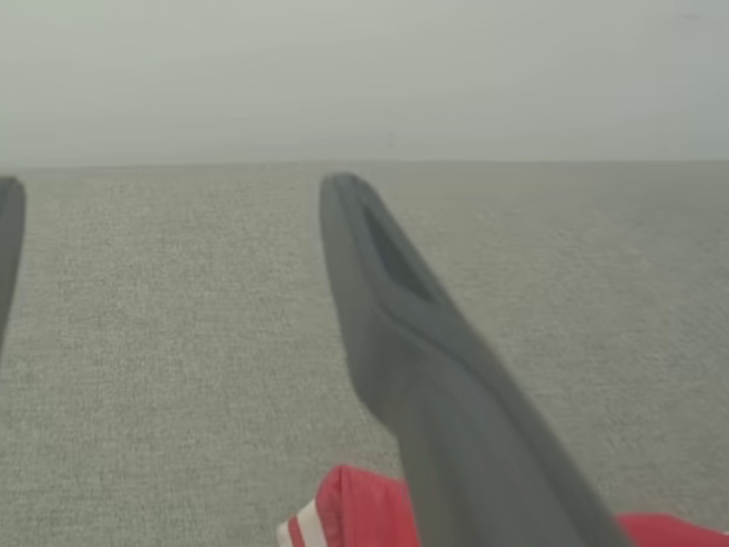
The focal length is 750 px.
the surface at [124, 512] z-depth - 27.2 centimeters
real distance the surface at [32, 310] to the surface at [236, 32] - 36.6 centimeters
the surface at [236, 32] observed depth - 62.9 centimeters
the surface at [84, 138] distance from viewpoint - 64.3 centimeters
